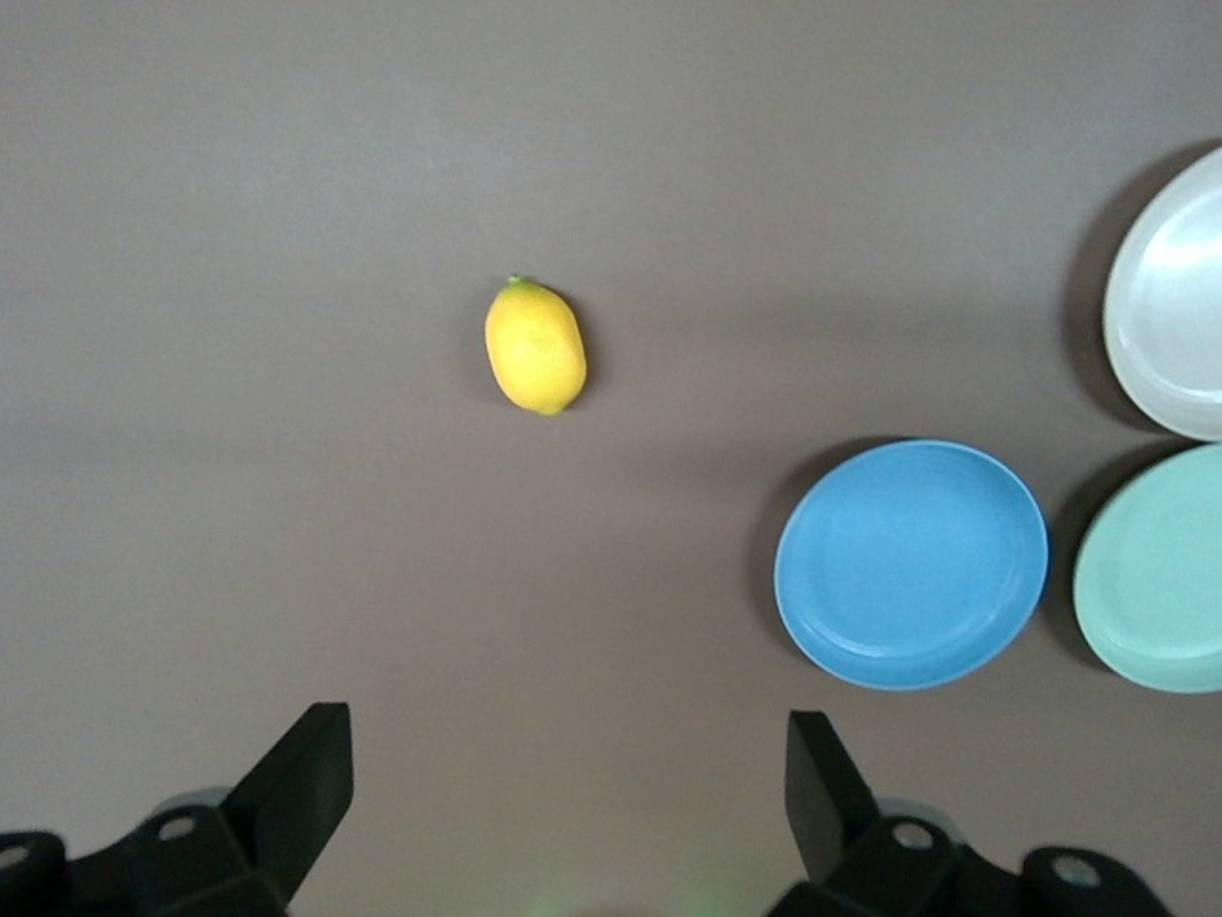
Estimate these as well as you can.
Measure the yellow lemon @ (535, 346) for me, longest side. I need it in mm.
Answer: 94 millimetres
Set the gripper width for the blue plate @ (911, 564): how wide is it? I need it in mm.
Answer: 200 millimetres
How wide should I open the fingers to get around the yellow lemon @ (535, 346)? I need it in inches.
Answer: 2.5 inches
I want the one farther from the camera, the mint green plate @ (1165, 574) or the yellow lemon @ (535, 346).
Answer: The mint green plate
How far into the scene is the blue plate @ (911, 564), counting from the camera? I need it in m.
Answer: 0.559 metres
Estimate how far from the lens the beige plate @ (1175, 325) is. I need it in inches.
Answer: 19.7 inches
